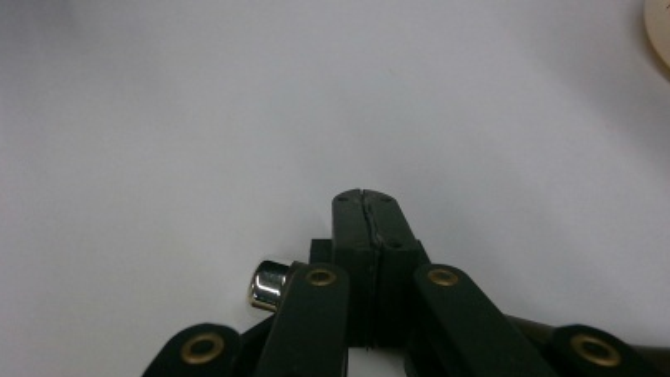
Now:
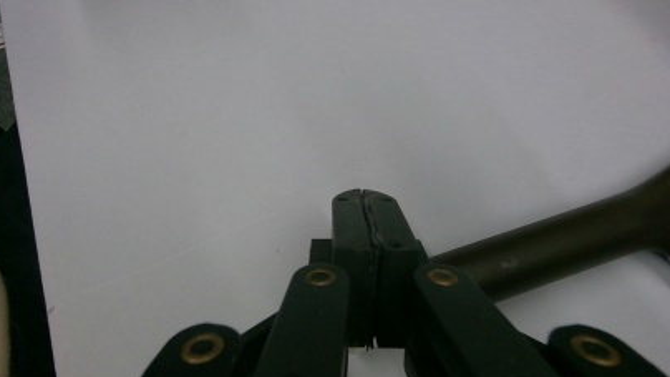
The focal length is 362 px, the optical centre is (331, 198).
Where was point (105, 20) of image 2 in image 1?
[19, 110]
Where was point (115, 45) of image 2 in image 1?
[26, 139]
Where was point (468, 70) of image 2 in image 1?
[415, 165]
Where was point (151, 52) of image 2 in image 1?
[67, 147]
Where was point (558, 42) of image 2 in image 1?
[510, 131]
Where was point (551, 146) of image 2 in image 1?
[506, 256]
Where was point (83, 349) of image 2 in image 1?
out of view
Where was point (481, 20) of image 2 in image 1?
[429, 107]
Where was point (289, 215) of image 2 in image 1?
hidden
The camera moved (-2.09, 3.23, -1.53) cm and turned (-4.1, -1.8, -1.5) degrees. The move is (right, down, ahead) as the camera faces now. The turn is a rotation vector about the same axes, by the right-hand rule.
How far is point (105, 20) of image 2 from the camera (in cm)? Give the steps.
In image 1: (19, 110)
Lens distortion: small
Corrected for the turn = (19, 110) rotated by (4.1, 1.8, 1.5) degrees = (35, 77)
Parallax in x = 35 - 105 = -70 px
Pixels from centre = 35 - 331 = -296 px
Depth = (focal length * move right - pixels from centre * move ahead) / parallax = (362 * (-2.09) - (-296) * (-1.53)) / (-70) = (-756.58 - 452.88) / (-70) = -1209.46 / (-70) = 17.3 cm
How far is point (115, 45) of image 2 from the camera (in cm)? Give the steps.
In image 1: (26, 139)
Lens distortion: small
Corrected for the turn = (26, 139) rotated by (4.1, 1.8, 1.5) degrees = (43, 106)
Parallax in x = 43 - 115 = -72 px
Pixels from centre = 43 - 331 = -288 px
Depth = (focal length * move right - pixels from centre * move ahead) / parallax = (362 * (-2.09) - (-288) * (-1.53)) / (-72) = (-756.58 - 440.64) / (-72) = -1197.22 / (-72) = 16.6 cm
